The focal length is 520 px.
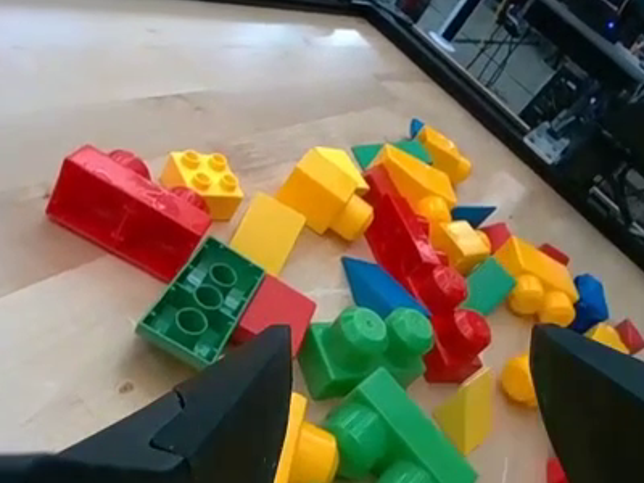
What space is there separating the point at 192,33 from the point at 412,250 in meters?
0.26

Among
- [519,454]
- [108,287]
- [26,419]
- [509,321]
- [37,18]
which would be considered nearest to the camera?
[26,419]

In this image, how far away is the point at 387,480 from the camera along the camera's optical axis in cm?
20.1

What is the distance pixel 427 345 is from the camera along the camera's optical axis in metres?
0.25

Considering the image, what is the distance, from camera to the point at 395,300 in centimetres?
29.9

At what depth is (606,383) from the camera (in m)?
0.07

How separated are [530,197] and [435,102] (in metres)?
0.17

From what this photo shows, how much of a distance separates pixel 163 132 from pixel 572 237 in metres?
0.48

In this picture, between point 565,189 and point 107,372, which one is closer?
point 107,372

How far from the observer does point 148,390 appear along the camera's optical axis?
207 mm

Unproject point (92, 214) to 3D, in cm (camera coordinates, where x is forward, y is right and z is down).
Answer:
(23.8, -10.1, -1.1)

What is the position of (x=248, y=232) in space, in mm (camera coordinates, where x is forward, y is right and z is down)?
(283, -39, -4)

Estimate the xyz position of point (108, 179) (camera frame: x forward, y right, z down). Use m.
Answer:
(0.230, -0.090, -0.026)

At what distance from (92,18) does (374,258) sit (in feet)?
0.83

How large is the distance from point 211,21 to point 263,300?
1.068ft

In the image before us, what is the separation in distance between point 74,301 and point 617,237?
671 millimetres

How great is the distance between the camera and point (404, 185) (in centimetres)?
39.7

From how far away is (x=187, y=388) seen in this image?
0.08 metres

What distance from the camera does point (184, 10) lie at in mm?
457

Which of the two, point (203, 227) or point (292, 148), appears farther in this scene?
point (292, 148)

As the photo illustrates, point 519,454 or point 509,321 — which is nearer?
point 519,454

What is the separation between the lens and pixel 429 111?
0.63m

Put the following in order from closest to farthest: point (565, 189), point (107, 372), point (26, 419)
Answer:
point (26, 419)
point (107, 372)
point (565, 189)
